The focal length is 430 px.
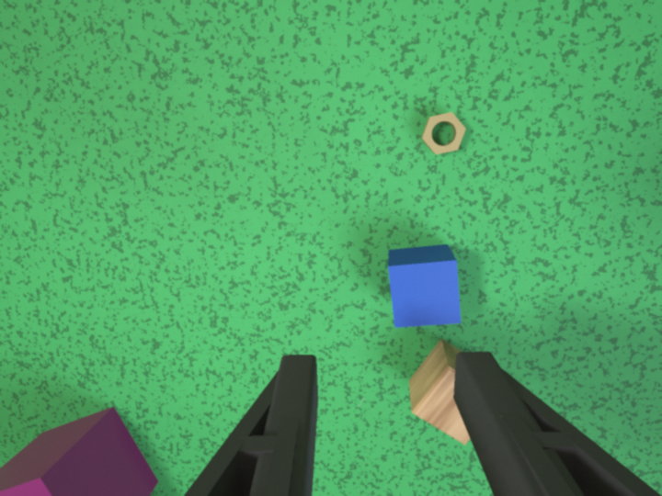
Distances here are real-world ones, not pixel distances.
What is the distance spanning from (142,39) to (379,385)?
16.5cm

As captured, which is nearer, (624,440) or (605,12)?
(605,12)

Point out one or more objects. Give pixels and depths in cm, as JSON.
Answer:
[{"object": "nut", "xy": [455, 139], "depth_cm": 14.7}, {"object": "cube", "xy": [424, 286], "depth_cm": 14.6}, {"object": "block", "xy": [438, 391], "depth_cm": 15.4}]

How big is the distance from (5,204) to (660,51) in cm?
25.5

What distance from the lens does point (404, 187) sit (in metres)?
0.16

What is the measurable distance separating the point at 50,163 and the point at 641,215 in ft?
0.75

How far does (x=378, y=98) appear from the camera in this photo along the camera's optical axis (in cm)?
15.4

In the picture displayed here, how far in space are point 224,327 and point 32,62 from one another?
0.13m

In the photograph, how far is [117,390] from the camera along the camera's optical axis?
201mm

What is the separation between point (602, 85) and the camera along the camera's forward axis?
0.14 metres

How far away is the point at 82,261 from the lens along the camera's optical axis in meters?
0.19

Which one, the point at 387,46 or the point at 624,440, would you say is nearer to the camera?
the point at 387,46

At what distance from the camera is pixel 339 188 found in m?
0.16

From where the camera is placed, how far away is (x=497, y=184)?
0.16 meters

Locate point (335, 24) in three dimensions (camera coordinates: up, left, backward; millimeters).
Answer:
(78, -1, -150)

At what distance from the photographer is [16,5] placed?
0.16 meters

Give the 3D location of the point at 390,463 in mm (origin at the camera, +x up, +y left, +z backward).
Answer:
(-96, -26, -191)
